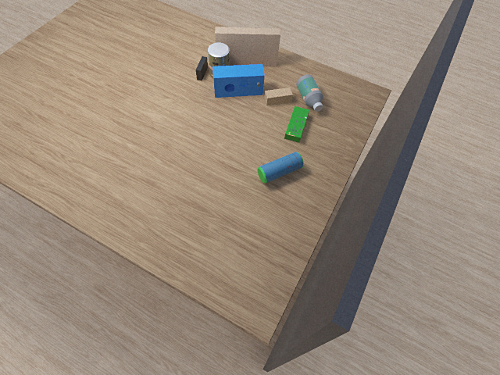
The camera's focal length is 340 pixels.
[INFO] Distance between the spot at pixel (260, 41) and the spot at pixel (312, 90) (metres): 0.256 m
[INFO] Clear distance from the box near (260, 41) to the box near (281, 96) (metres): 0.149 m
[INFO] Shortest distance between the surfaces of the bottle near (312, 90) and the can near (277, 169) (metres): 0.197 m
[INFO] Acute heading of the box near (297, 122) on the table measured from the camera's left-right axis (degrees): 72 deg
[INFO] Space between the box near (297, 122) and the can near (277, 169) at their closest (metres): 0.067 m
